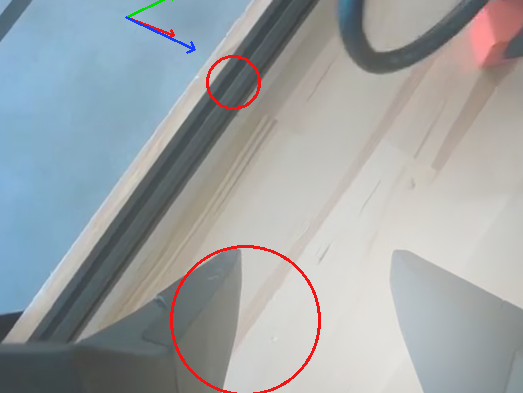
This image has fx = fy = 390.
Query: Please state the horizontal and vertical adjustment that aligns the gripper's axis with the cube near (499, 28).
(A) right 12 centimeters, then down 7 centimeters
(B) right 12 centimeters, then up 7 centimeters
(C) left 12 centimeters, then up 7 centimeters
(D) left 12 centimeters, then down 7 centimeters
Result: B
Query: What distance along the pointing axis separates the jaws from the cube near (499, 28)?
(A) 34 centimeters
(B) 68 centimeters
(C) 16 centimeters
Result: C
